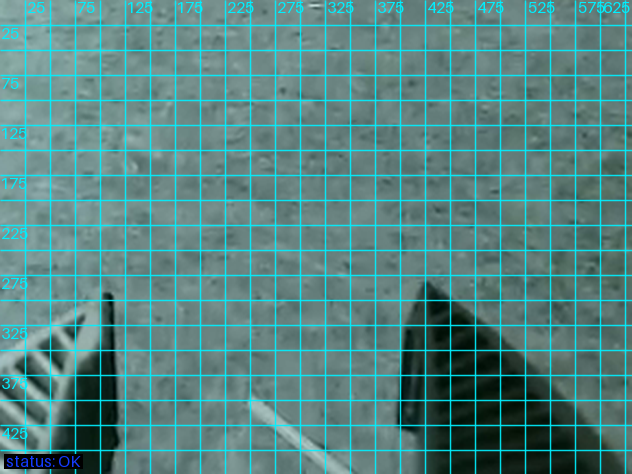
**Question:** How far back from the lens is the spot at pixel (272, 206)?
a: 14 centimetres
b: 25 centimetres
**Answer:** b: 25 centimetres

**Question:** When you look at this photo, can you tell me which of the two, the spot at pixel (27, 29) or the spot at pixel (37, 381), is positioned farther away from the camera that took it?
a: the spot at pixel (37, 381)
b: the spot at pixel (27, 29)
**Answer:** b: the spot at pixel (27, 29)

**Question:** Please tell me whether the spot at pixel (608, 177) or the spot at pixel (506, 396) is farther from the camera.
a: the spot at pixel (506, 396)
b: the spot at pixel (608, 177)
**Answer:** b: the spot at pixel (608, 177)

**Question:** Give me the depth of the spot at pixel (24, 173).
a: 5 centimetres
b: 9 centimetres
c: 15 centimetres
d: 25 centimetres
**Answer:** d: 25 centimetres

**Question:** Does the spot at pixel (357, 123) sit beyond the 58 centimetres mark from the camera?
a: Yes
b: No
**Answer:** b: No

